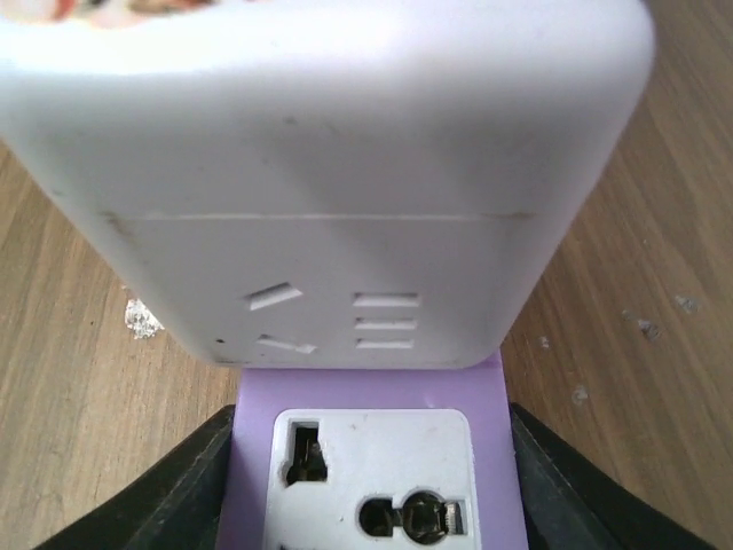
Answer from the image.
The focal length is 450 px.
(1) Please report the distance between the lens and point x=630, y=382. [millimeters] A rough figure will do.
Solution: around 113 millimetres
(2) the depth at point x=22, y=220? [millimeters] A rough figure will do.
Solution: around 138 millimetres
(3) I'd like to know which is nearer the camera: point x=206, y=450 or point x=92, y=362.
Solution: point x=206, y=450
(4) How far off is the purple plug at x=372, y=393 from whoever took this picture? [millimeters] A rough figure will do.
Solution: around 80 millimetres
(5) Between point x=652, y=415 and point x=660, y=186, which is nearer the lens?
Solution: point x=652, y=415
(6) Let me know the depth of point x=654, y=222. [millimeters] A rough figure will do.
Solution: around 139 millimetres
